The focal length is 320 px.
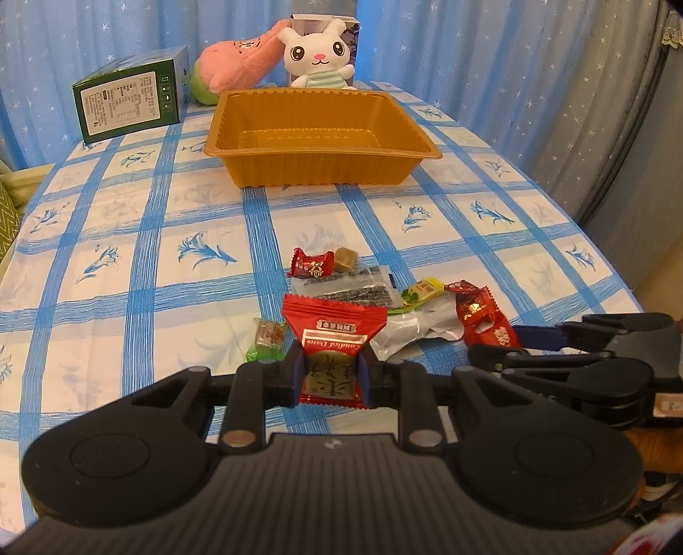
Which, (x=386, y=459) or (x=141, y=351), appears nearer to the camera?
(x=386, y=459)

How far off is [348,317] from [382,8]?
906mm

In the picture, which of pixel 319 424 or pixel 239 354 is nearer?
pixel 319 424

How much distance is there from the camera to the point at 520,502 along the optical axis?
36 mm

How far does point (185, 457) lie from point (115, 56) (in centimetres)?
105.6

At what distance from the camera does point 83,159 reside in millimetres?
404

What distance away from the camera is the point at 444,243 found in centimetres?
34.0

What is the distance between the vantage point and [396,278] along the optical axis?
299mm

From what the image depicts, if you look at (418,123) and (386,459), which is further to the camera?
(418,123)

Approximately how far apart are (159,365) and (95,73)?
1.936ft

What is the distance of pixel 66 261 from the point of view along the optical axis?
26.2cm

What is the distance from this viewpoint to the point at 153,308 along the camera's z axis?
0.804 ft

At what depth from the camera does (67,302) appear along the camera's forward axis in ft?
0.759

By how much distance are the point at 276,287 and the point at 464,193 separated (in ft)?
0.989

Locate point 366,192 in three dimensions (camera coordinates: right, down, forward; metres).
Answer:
(0.042, -0.097, 0.388)

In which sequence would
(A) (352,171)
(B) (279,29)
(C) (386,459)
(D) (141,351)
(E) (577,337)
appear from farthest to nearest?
1. (B) (279,29)
2. (A) (352,171)
3. (D) (141,351)
4. (E) (577,337)
5. (C) (386,459)

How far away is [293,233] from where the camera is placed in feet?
1.070

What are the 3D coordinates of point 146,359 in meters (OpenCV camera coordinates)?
(-0.147, 0.070, 0.213)

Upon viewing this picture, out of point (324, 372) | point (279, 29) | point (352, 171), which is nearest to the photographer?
point (324, 372)

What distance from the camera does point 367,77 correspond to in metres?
0.801

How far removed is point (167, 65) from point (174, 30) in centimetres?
42.3

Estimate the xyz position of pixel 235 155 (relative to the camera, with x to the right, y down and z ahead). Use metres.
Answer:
(-0.100, -0.118, 0.300)

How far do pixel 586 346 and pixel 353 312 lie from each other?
17.9 centimetres
